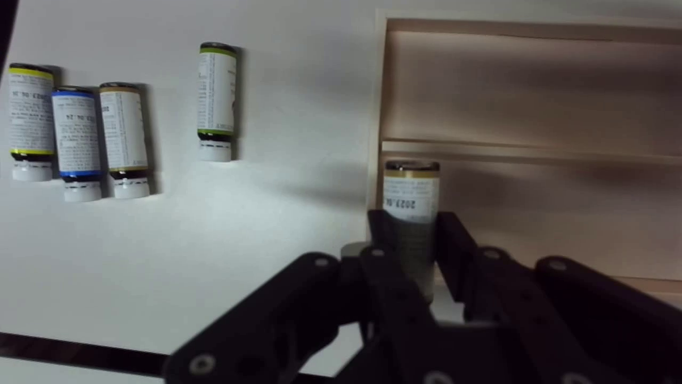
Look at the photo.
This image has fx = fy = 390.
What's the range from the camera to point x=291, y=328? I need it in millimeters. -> 99
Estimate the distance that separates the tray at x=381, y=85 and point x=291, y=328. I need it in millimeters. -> 198
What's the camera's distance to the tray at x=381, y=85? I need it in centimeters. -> 26.2
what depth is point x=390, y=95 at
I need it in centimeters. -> 27.9
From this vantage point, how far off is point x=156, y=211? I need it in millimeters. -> 289
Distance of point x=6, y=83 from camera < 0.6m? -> yes
